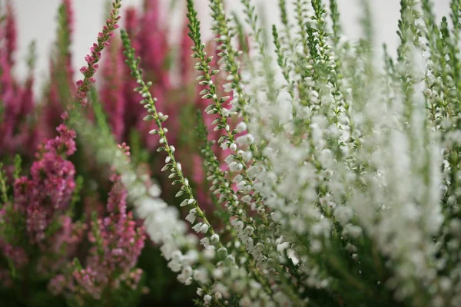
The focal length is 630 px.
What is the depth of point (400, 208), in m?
0.207
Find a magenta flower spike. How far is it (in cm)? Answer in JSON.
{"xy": [48, 184], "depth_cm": 32.0}
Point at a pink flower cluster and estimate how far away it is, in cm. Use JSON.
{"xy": [108, 250], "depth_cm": 32.6}
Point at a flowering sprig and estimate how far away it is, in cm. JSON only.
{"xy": [163, 137], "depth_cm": 26.2}
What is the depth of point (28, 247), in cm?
34.4
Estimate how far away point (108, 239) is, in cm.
32.7
